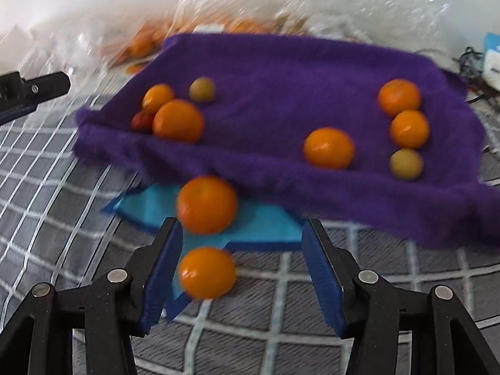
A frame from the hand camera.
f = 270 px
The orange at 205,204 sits 16.5 cm from the camera.
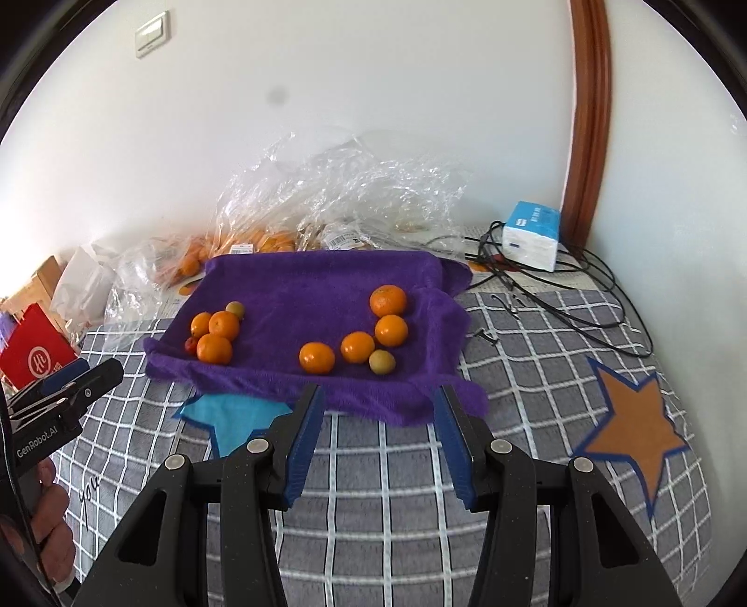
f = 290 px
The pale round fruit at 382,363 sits 26.6 cm from the camera.
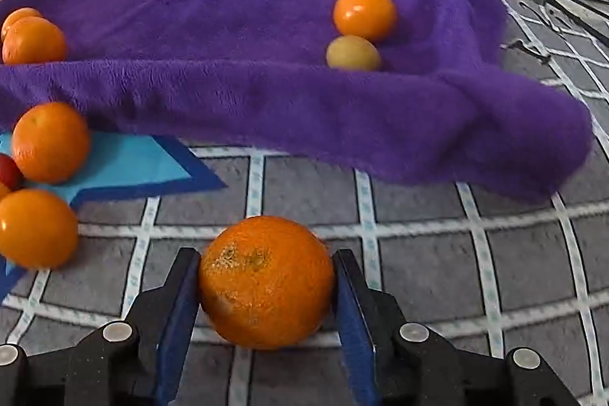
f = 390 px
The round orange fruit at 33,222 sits 12.3 cm from the camera.
